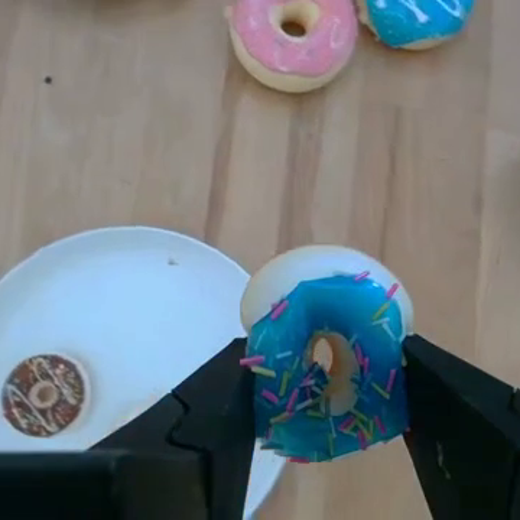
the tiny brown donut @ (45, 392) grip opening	48 mm
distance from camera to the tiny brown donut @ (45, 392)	269 mm
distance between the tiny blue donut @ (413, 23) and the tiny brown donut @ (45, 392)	333 mm
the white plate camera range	286 mm
